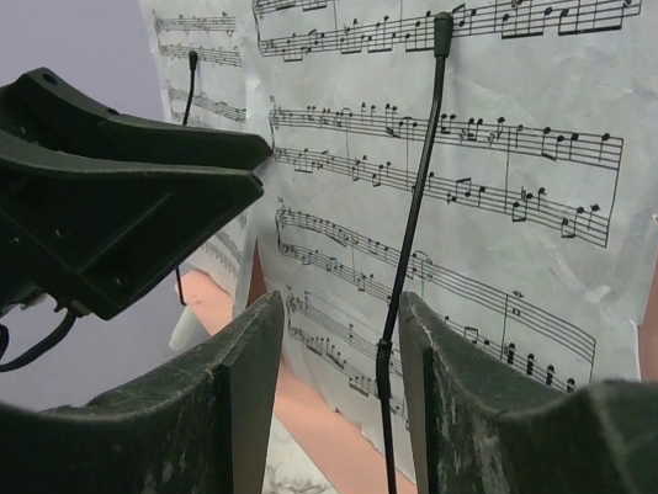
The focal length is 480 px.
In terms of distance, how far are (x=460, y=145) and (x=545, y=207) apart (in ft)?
0.115

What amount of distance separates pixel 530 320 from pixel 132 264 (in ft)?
0.527

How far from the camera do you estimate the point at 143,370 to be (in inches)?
37.30

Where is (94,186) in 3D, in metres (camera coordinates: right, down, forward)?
(-0.092, -0.024, 0.194)

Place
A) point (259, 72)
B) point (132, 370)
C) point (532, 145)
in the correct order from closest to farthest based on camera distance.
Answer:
point (532, 145) < point (259, 72) < point (132, 370)

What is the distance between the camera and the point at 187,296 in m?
0.423

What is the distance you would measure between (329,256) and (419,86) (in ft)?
0.333

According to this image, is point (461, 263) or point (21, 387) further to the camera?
point (21, 387)

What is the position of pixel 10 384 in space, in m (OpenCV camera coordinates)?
(-0.496, 0.215, 0.780)

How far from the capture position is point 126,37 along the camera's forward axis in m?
0.831

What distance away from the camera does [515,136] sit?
0.437 feet

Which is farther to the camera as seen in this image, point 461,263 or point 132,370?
point 132,370

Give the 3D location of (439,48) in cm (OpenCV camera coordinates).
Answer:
(3.4, -6.1, 14.6)

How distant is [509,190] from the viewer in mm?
140

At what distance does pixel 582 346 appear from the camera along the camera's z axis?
13.1cm

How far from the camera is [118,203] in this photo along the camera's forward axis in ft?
0.652

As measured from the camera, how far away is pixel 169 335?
97.7 cm

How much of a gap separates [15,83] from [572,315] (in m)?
0.257

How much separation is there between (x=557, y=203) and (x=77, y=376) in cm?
91.2

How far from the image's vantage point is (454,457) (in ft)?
0.183

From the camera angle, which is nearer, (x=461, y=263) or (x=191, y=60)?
(x=461, y=263)

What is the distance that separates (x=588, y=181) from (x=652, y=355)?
0.151 feet

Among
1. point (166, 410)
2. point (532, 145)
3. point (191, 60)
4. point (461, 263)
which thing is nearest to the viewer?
point (166, 410)
